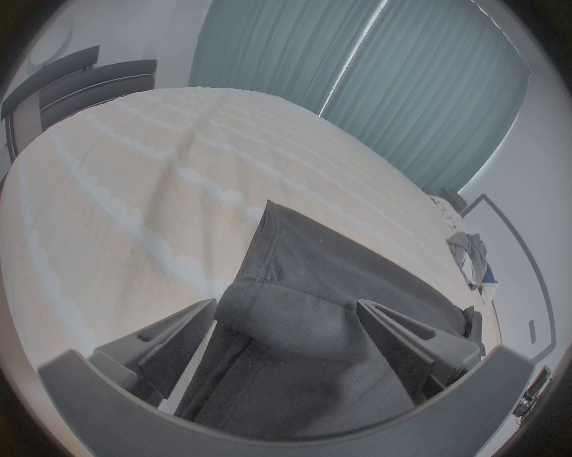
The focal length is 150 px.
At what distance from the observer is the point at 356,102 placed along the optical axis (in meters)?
1.034

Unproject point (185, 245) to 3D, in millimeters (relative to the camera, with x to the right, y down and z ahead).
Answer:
(-68, 11, 94)

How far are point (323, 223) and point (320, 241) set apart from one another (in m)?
0.030

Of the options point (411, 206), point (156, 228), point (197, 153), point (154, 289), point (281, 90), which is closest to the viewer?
point (154, 289)

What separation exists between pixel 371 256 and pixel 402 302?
0.218 ft

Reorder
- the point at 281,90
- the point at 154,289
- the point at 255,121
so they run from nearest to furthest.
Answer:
the point at 154,289, the point at 255,121, the point at 281,90

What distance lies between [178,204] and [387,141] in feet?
5.498

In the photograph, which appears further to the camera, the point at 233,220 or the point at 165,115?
the point at 165,115

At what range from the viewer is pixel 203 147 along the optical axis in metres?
0.167

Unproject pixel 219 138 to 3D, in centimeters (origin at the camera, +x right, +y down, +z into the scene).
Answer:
(-9.7, -13.3, 19.5)

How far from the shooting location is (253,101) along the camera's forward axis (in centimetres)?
47.1

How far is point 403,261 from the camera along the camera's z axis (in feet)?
0.655

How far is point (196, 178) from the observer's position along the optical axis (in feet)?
0.434

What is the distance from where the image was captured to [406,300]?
0.468 feet

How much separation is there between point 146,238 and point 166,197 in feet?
0.134

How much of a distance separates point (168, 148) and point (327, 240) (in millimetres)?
210

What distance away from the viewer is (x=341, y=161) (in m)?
0.358

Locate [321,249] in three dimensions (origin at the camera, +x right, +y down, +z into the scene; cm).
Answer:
(3.4, 1.9, 14.3)

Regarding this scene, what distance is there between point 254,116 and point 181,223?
0.360 meters

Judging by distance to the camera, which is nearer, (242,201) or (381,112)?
(242,201)

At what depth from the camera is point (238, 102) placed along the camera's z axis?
38.7 centimetres

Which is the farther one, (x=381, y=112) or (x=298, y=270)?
(x=381, y=112)

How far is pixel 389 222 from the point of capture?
25.9cm
